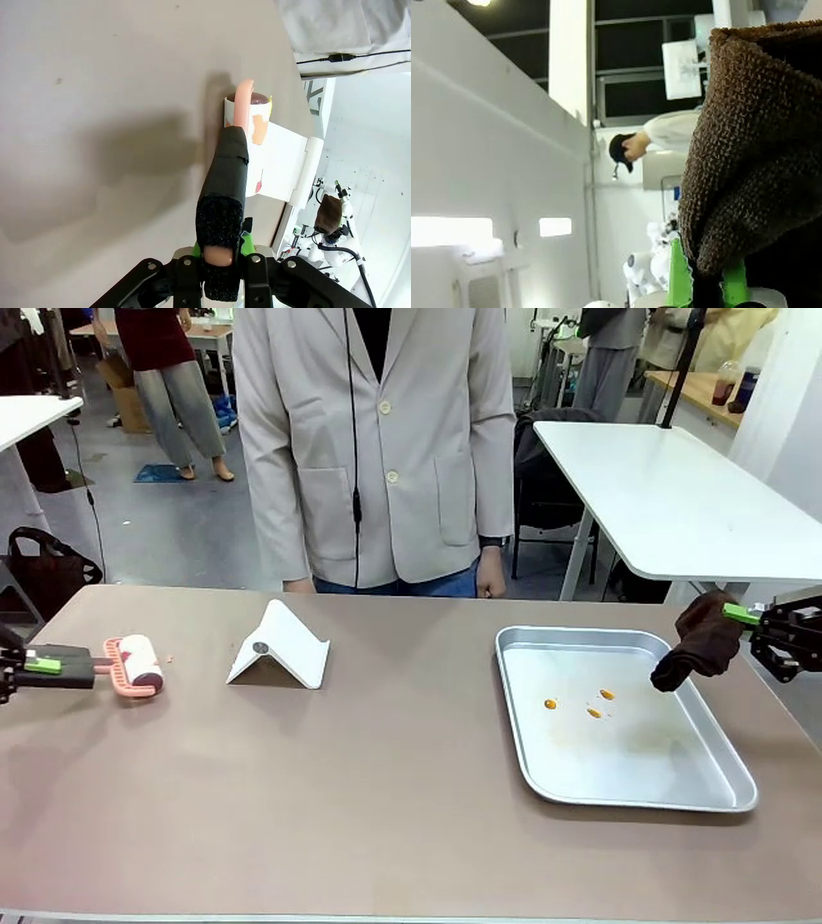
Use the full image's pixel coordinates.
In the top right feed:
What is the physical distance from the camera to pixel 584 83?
5.581 metres

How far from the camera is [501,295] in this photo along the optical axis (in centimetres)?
321.7

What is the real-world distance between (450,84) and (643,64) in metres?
3.407

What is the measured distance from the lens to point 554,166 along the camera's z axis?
4.622 meters

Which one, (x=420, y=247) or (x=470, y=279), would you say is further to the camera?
(x=470, y=279)

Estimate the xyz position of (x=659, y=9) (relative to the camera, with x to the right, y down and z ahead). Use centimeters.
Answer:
(53.2, -187.9, 573.6)

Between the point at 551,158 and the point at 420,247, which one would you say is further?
the point at 551,158

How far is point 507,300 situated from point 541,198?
1184mm

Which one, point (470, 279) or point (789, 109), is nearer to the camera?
point (789, 109)

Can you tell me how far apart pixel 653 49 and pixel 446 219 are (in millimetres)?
3891

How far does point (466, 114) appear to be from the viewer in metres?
3.050

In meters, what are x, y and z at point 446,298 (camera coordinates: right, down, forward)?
(-1.032, 0.857, 2.530)

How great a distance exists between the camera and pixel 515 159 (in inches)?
148.31

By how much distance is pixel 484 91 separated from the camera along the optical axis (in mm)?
3317

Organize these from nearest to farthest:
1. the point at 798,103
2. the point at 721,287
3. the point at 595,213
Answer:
the point at 798,103, the point at 721,287, the point at 595,213

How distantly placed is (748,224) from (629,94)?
5.895 meters

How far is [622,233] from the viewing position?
5.660m

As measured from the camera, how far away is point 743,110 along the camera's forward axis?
98 mm

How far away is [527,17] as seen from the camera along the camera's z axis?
564.2cm

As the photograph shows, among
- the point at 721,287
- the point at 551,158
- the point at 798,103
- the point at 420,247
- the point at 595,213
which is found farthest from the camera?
the point at 595,213

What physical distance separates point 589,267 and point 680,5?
3476 mm

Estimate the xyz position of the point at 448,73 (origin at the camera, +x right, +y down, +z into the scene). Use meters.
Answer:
(-1.104, -0.504, 2.814)

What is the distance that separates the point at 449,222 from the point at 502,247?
724 millimetres
